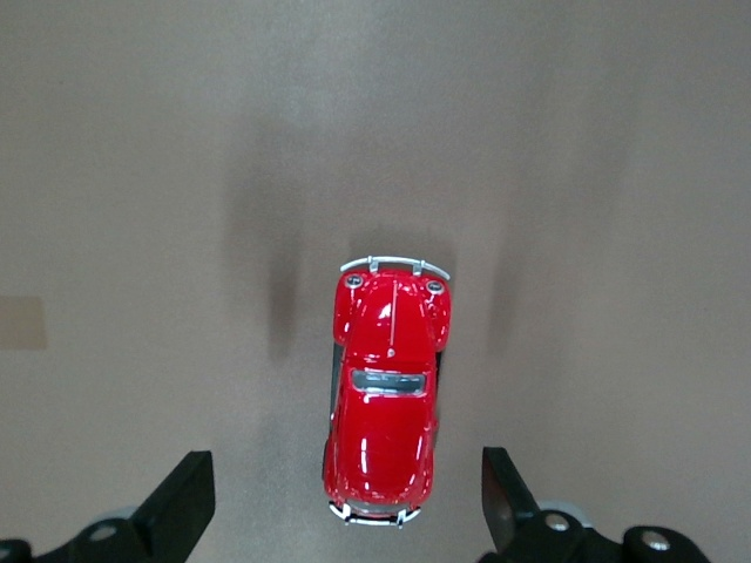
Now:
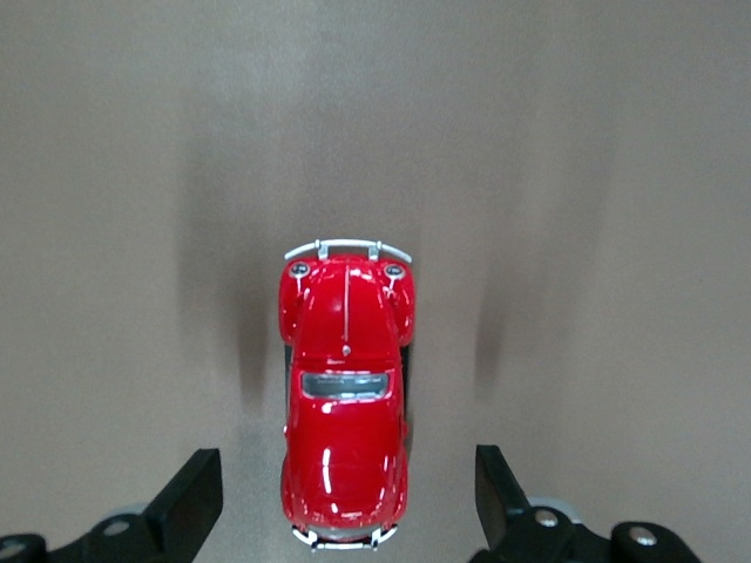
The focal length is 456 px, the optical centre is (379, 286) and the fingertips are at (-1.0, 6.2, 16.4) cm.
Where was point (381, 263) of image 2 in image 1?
[423, 278]
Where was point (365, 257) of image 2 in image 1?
[410, 272]
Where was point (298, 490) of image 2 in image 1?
[340, 469]
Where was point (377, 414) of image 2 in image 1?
[413, 409]
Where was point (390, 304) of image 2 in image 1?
[430, 314]
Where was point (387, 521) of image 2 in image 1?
[413, 502]
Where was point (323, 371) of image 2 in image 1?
[370, 369]
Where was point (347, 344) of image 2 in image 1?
[392, 347]
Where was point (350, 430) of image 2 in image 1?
[389, 420]
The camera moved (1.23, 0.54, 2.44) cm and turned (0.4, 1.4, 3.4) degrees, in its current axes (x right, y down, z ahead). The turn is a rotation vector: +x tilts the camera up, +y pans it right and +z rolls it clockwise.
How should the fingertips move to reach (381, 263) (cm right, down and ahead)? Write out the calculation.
Same point in image 1: (423, 278)
Lens distortion: small
Without the rotation = (423, 278) rotated by (-0.4, -1.4, -3.4) degrees = (411, 279)
Shift in x = 411 - 381 = 30 px
Pixels from centre = 411 - 379 = 32 px
Depth = (focal length * move right - pixels from centre * move ahead) / shift = (456 * 1.23 - 32 * 2.44) / 30 = (560.88 - 78.08) / 30 = 482.8 / 30 = 16.1 cm
Right of the camera = (x - centre x) * depth / focal length = (381 - 379) * 16.1 / 456 = 0.1 cm
Down from the camera = (y - centre y) * depth / focal length = (263 - 286) * 16.1 / 456 = -0.8 cm
Offset = (right, down, depth) - fingertips = (0.1, -0.8, 16.1) - (-1.0, 6.2, 16.4) = (1.1, -7.0, -0.3) cm
Is that point where the fingertips would close? no
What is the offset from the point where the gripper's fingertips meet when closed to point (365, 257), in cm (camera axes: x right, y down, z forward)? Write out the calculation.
Same point in image 1: (410, 272)
Lens distortion: small
Without the rotation = (410, 272) rotated by (-0.4, -1.4, -3.4) degrees = (398, 274)
Shift in x = 398 - 365 = 33 px
Pixels from centre = 398 - 379 = 19 px
Depth = (focal length * move right - pixels from centre * move ahead) / shift = (456 * 1.23 - 19 * 2.44) / 33 = (560.88 - 46.36) / 33 = 514.52 / 33 = 15.6 cm
Right of the camera = (x - centre x) * depth / focal length = (365 - 379) * 15.6 / 456 = -0.5 cm
Down from the camera = (y - centre y) * depth / focal length = (257 - 286) * 15.6 / 456 = -1.0 cm
Offset = (right, down, depth) - fingertips = (-0.5, -1.0, 15.6) - (-1.0, 6.2, 16.4) = (0.5, -7.2, -0.8) cm
Is that point where the fingertips would close? no
